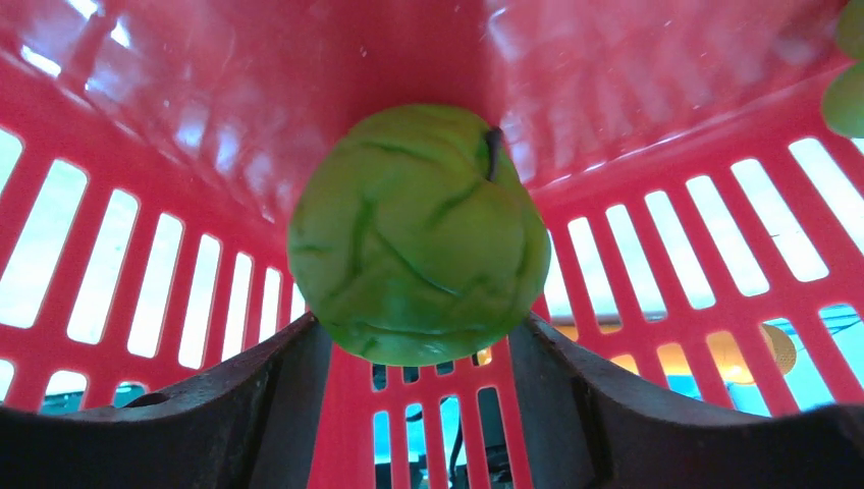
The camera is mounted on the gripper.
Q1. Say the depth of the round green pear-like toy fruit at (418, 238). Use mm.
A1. Seen from the camera, the round green pear-like toy fruit at (418, 238) lies at a depth of 98 millimetres.

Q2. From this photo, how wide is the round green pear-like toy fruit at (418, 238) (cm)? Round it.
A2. The round green pear-like toy fruit at (418, 238) is roughly 6 centimetres across.

